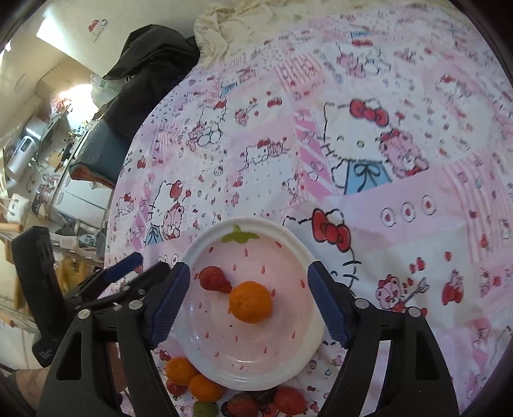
Not the length, the width: how wide is the red strawberry @ column 213, row 279?
Around 1.5 inches.
Give an estimate of the distance between the orange mandarin @ column 251, row 301 and the red strawberry @ column 213, row 279.
Around 2.5 inches.
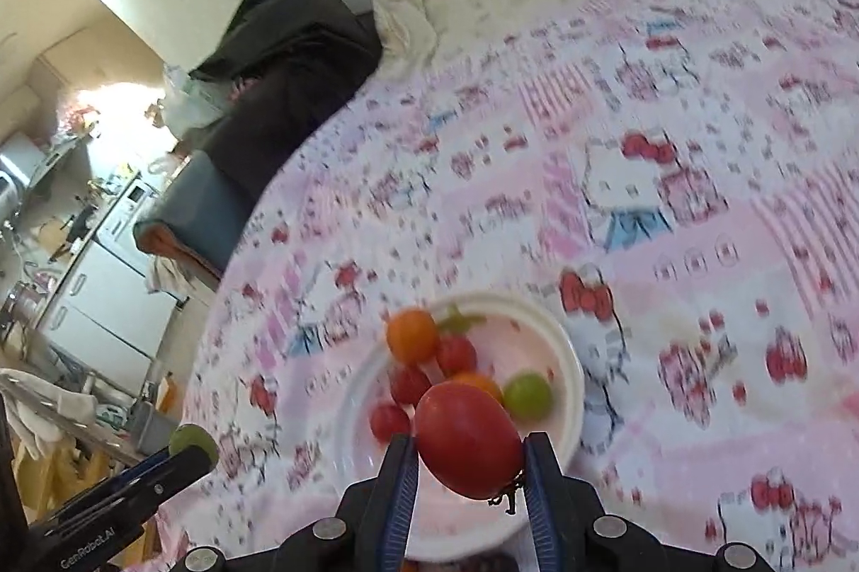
Not the length, the width: how wide is the red fruit @ column 468, row 447?
Around 1.4 inches.
